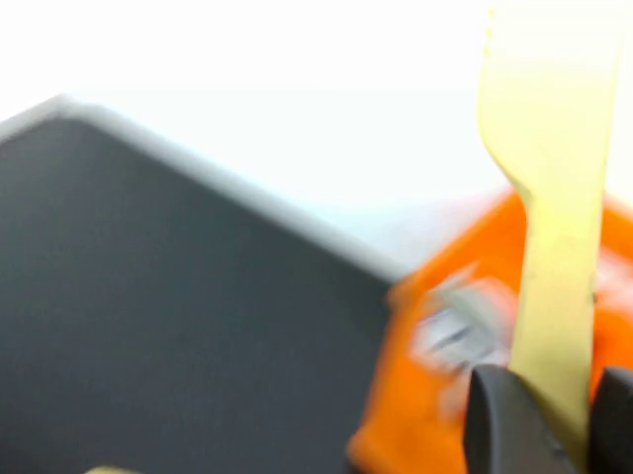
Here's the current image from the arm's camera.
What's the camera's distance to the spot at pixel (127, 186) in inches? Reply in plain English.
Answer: The depth is 19.3 inches.
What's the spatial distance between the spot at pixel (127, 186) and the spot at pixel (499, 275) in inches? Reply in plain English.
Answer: Approximately 12.0 inches.
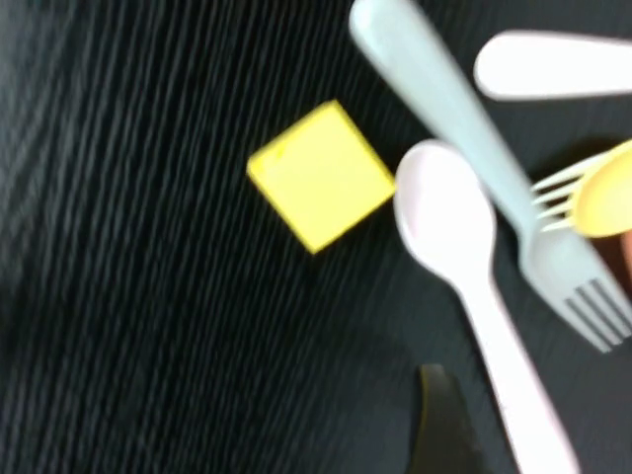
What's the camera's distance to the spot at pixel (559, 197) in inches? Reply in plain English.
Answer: The depth is 10.0 inches.
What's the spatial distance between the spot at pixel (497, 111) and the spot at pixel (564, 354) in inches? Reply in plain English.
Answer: Approximately 4.5 inches.
